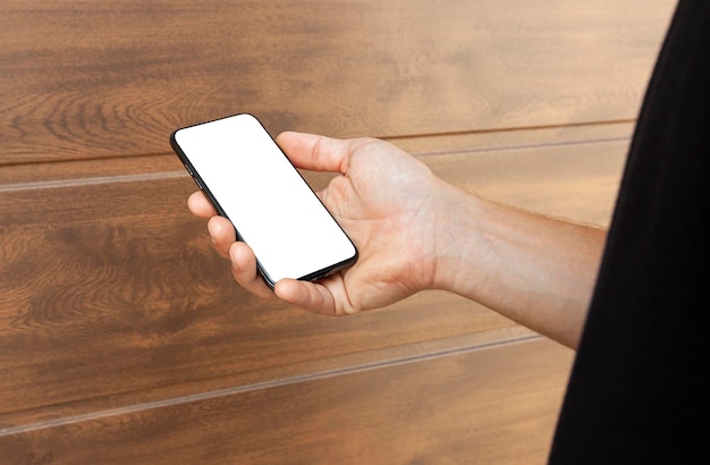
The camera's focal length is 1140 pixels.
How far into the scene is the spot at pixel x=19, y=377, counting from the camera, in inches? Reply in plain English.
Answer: Maybe 35.5 inches.
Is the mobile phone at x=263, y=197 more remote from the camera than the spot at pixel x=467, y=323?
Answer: No
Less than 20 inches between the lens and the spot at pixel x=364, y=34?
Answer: No
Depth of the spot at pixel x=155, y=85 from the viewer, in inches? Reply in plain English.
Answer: Somewhere near 34.7 inches.
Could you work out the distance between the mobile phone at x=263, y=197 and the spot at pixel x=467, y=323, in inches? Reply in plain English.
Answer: Somewhere around 12.7 inches.
